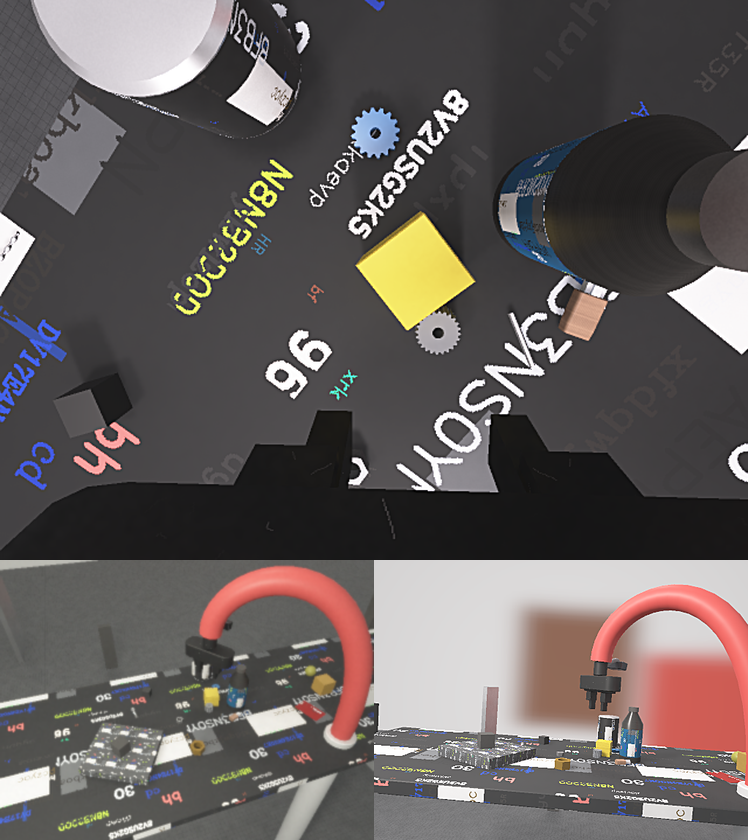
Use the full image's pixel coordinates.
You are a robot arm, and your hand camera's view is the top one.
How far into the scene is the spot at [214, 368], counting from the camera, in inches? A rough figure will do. The spot at [214, 368] sits about 11 in away.
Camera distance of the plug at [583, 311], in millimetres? Around 254 mm.
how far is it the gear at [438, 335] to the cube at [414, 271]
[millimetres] My estimate is 54 mm.
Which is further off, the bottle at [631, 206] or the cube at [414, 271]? Farther: the cube
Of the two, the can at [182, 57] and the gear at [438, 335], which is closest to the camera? the can
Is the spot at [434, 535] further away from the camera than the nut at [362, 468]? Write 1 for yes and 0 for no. 0
